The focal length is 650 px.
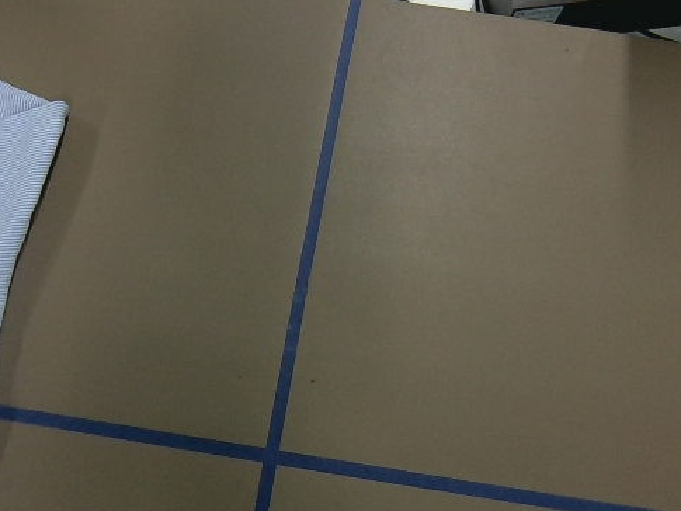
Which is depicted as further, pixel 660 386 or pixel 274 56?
pixel 274 56

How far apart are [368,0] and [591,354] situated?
35.6 centimetres

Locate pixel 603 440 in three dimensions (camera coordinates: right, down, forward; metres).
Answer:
(0.194, 0.137, 0.489)

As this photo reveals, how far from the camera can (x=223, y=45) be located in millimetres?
559

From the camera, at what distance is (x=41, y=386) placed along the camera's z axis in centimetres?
47.9

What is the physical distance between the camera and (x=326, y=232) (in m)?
0.520

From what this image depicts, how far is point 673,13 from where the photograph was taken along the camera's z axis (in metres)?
0.672

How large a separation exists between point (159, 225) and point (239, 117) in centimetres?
11.3

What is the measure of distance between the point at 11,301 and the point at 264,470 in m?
0.232

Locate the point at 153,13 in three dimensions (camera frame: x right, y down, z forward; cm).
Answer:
(-16.5, -21.4, 56.4)

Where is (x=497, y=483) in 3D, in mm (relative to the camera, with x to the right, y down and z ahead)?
(113, 165, 477)

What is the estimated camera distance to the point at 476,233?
52.6cm

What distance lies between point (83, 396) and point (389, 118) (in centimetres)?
32.6

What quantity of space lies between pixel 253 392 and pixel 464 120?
284 mm

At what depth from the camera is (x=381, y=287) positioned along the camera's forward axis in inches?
20.10

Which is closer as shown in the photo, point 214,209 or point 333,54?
point 214,209

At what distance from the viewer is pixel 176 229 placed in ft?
1.687

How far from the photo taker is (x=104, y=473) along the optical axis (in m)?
0.465

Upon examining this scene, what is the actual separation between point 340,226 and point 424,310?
94 millimetres

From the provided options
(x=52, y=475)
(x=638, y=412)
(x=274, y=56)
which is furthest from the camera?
(x=274, y=56)

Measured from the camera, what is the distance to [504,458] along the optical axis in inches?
18.97

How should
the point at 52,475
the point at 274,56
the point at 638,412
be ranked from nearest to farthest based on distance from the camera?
1. the point at 52,475
2. the point at 638,412
3. the point at 274,56
